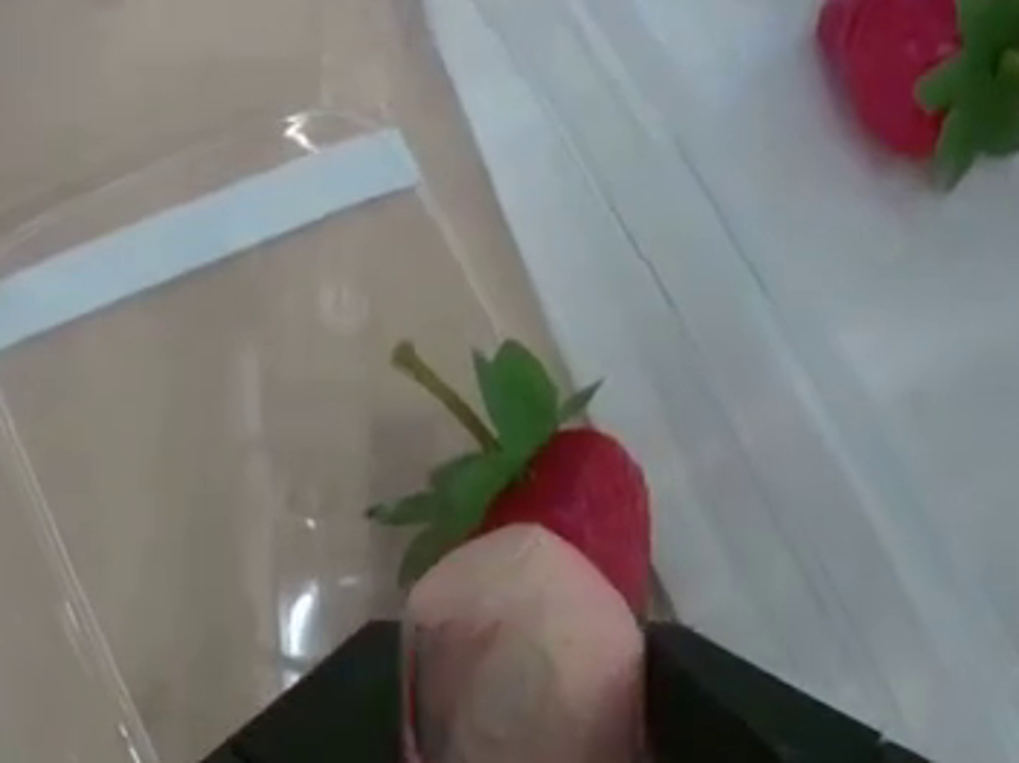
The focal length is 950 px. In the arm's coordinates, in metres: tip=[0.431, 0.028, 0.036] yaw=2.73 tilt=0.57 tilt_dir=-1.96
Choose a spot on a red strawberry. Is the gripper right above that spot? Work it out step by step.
Red strawberry: at (570, 503)
Where the gripper would land: (549, 661)
Gap right in the picture ~ 0.004 m
Gap up in the picture ~ 0.020 m
Picture right, in the arm's axes = (cos(yaw), sin(yaw)) = (cos(2.73), sin(2.73)) = (-0.916, 0.400)
Picture up, in the arm's axes = (-sin(yaw), cos(yaw)) = (-0.400, -0.916)
Move = gap right * picture right + gap up * picture up = 0.004 * (-0.916, 0.400) + 0.020 * (-0.400, -0.916) = (-0.012, -0.017) m
New position = tip + move = (0.431, 0.028) + (-0.012, -0.017) = (0.419, 0.011) m
Length of the move = sqrt((-0.012)**2 + (-0.017)**2) = 0.021 m
Lined up (within 0.02 m)? 0.021 >= 0.02, so no
